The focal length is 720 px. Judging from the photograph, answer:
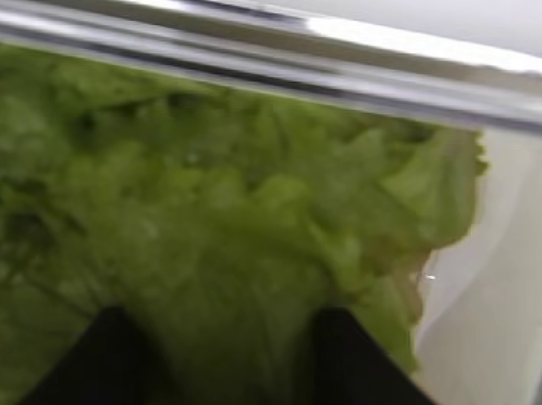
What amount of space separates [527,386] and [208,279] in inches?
3.19

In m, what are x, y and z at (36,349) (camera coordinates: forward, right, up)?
(0.111, -0.036, -0.023)

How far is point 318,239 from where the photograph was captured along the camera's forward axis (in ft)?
0.351

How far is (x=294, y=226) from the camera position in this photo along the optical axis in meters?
0.106

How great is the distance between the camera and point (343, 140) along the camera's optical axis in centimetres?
11.1

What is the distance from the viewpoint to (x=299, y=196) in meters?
0.107

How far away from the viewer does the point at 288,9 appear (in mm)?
124

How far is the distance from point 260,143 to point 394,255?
2.7 cm

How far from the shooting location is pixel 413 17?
0.128 metres

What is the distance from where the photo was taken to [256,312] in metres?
0.105

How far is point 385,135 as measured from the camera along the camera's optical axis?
11.2 centimetres

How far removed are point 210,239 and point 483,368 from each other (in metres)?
0.075

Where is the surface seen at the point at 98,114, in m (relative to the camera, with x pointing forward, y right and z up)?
(0.111, -0.027, 0.014)

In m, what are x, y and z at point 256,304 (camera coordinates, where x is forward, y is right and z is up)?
(0.105, -0.002, -0.015)

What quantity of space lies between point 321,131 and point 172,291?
0.033 meters

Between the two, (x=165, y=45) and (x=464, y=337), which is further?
(x=464, y=337)

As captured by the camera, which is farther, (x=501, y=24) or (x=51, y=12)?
(x=501, y=24)

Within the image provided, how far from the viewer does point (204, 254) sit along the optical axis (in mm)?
104

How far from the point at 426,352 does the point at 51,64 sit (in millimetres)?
92

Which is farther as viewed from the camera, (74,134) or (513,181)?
(513,181)
